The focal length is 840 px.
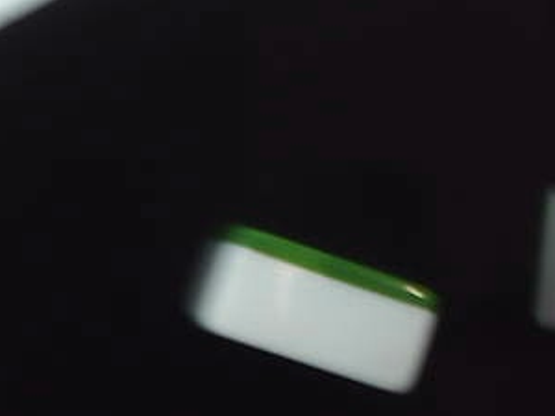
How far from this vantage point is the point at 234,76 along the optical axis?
199 mm

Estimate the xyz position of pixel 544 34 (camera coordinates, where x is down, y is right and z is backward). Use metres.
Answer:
(-0.043, 0.066, -0.217)

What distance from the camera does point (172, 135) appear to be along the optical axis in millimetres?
195

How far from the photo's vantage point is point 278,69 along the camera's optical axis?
0.662ft

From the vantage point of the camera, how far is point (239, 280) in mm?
164

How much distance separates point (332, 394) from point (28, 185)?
85mm

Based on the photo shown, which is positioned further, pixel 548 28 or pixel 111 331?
pixel 548 28

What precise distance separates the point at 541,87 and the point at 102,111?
0.108 metres

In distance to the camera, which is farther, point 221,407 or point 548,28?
point 548,28

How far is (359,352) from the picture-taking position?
16.8 cm

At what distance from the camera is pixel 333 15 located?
20.6 cm

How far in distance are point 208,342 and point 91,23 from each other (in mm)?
80

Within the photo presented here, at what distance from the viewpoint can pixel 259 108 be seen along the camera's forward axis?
0.657 ft

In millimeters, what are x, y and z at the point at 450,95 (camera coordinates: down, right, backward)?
(-28, 42, -211)

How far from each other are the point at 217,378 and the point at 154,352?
0.016 meters

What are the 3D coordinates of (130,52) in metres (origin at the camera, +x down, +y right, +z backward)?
(-0.037, -0.035, -0.194)

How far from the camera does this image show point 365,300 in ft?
0.551

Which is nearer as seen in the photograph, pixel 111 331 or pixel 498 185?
pixel 111 331

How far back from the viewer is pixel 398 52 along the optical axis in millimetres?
208

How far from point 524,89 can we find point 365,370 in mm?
88
